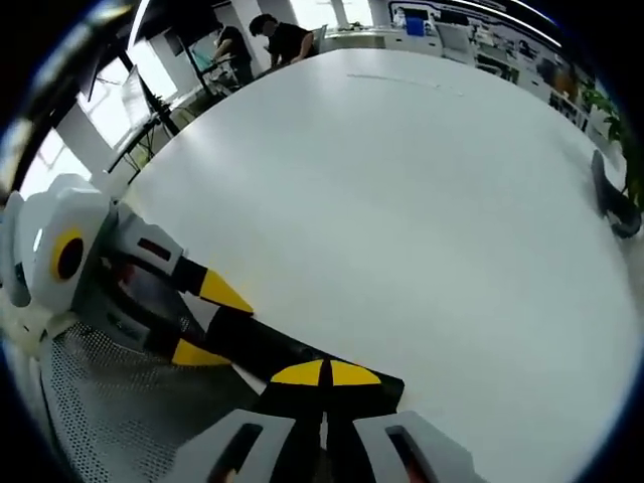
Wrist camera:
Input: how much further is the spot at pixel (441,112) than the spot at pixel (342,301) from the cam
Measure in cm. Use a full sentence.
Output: Seen from the camera, the spot at pixel (441,112) lies further off than the spot at pixel (342,301) by about 8.9 centimeters.
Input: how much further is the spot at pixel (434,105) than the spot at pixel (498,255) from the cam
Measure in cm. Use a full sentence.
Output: Seen from the camera, the spot at pixel (434,105) lies further off than the spot at pixel (498,255) by about 11.9 centimeters.
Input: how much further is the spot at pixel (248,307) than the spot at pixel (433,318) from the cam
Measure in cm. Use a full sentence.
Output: Seen from the camera, the spot at pixel (248,307) lies further off than the spot at pixel (433,318) by about 2.2 centimeters.
